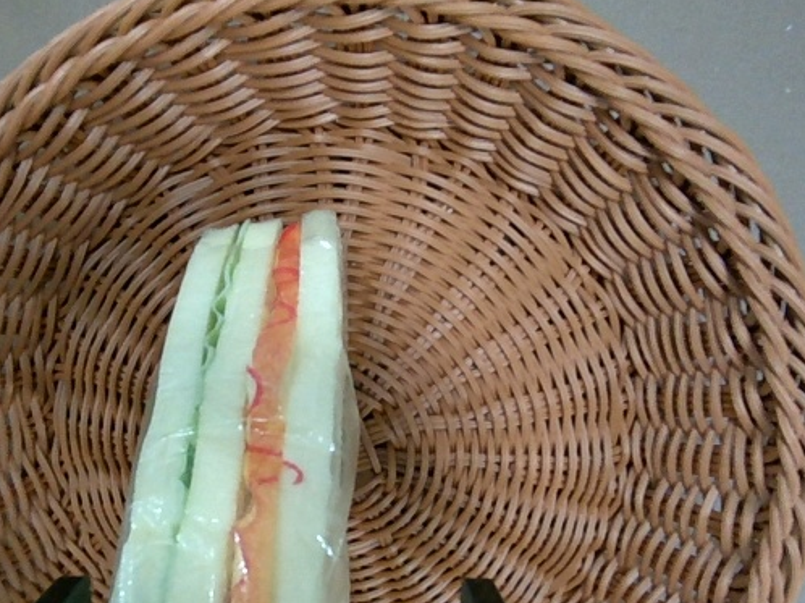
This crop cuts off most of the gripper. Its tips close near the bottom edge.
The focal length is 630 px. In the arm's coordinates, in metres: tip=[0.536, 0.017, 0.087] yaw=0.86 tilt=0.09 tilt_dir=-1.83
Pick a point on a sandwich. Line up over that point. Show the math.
Sandwich: at (243, 508)
Where the gripper would land: (281, 587)
Offset right in the picture ≈ -0.007 m
Offset up in the picture ≈ 0.026 m
Picture right, in the arm's axes = (cos(yaw), sin(yaw)) = (cos(0.86), sin(0.86)) = (0.652, 0.758)
Picture up, in the arm's axes = (-sin(yaw), cos(yaw)) = (-0.758, 0.652)
Move = offset right × picture right + offset up × picture up = -0.007 × (0.652, 0.758) + 0.026 × (-0.758, 0.652) = (-0.024, 0.012) m
Target = tip + move = (0.536, 0.017) + (-0.024, 0.012) = (0.512, 0.029) m
Length of the move = √((-0.024)² + 0.012²) = 0.027 m
Already lined up (within 0.02 m)? 0.027 ≥ 0.02, so no
